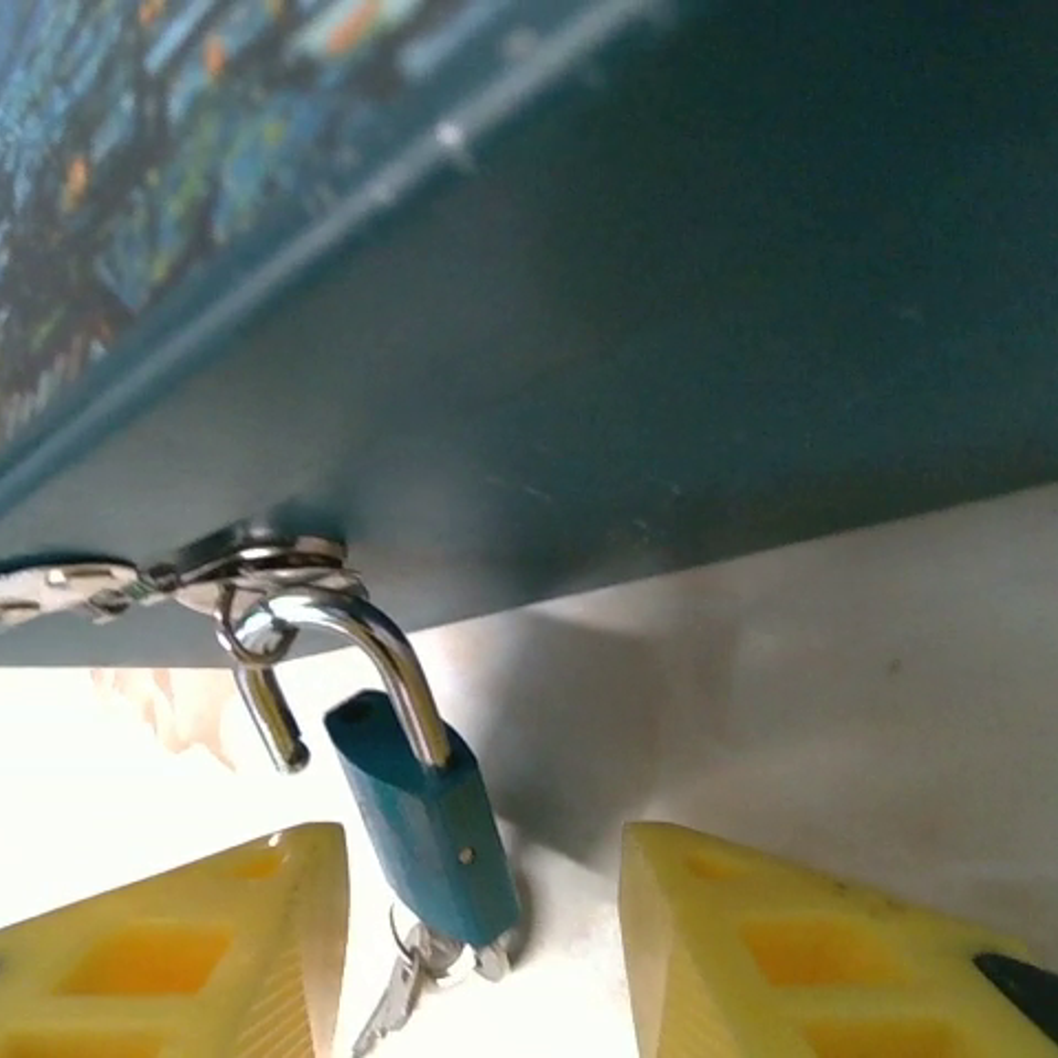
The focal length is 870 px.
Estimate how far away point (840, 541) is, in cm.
9.1
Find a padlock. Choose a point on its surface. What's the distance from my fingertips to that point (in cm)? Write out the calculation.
Where the fingertips would meet: pixel (486, 866), depth ~ 9.3 cm
Padlock: pixel (428, 816), depth ~ 9.4 cm
Ahead = object depth - fingertip depth = 9.4 - 9.3 = 0.1 cm
Right of the fingertips ~ -0.6 cm
Down from the fingertips ~ -0.5 cm
Total distance = sqrt(ahead**2 + right**2 + down**2) = sqrt(0.1**2 + (-0.6)**2 + (-0.5)**2) = 0.8 cm
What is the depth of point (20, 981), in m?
0.06
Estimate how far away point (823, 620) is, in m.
0.09
